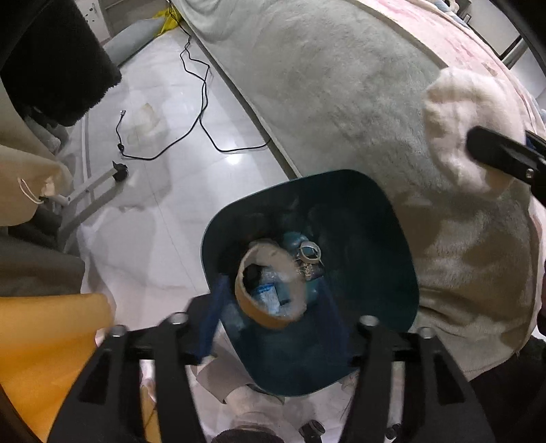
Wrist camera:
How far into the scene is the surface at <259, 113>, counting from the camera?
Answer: 424 millimeters
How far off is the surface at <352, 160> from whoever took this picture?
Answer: 243 millimeters
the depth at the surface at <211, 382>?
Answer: 376 millimeters
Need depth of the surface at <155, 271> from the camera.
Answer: 438 millimeters
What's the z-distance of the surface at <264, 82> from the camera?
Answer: 335 millimeters
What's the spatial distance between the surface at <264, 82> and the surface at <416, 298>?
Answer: 434 millimeters
